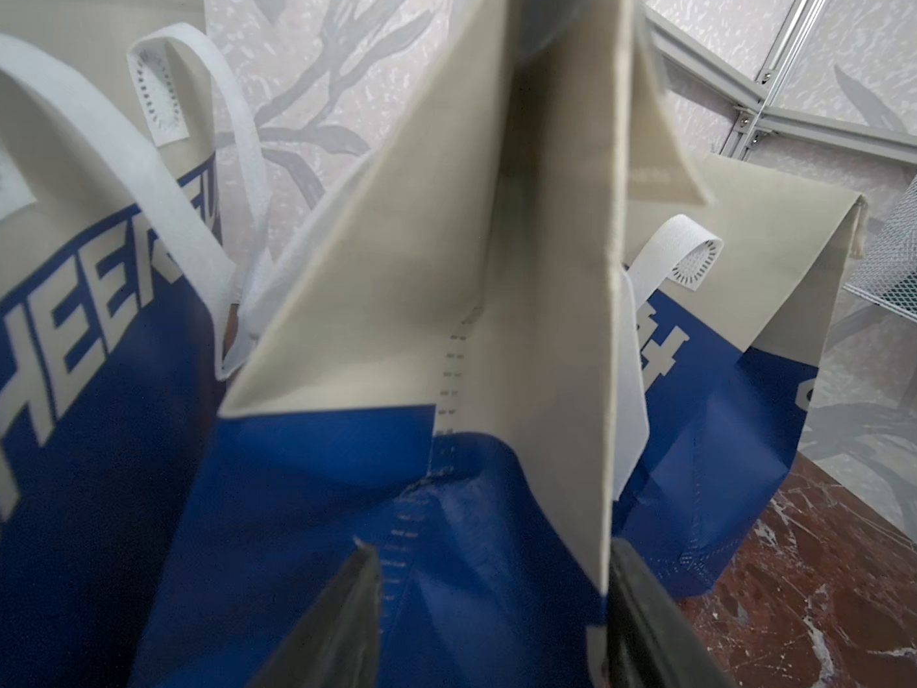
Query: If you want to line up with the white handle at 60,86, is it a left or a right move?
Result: Left.
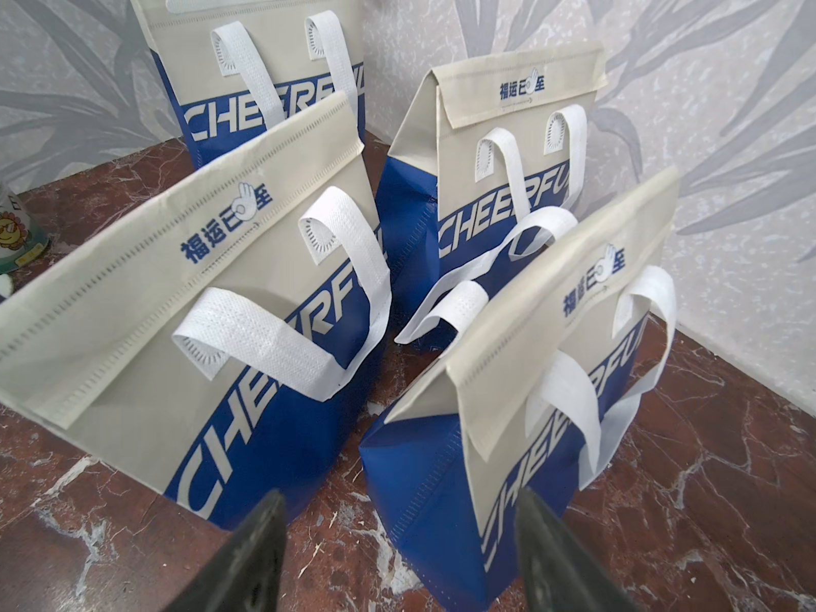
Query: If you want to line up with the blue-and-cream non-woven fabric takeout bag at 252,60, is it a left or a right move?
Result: Left.
